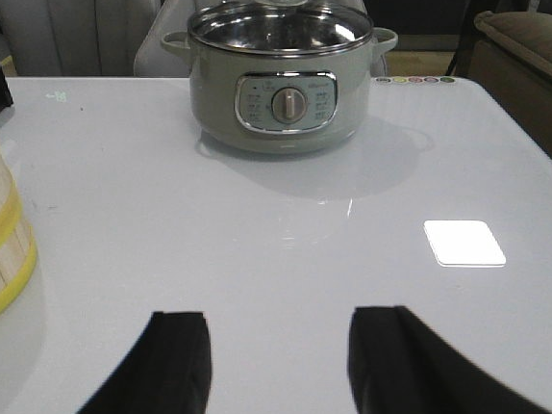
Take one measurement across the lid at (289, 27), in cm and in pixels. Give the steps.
True span ≈ 23.3 cm
Endpoints: (188, 31), (372, 25)
Span in pixels = sqrt((372 - 188)^2 + (31 - 25)^2) = 184 px
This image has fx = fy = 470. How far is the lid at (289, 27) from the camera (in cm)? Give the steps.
Depth = focal length * true span / span in pixels = 470 * 23.3 / 184 = 59.5 cm
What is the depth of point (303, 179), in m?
0.58
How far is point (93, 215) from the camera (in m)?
0.52
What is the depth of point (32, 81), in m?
0.83
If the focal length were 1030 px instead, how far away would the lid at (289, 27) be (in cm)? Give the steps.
Depth = focal length * true span / span in pixels = 1030 * 23.3 / 184 = 130.4 cm
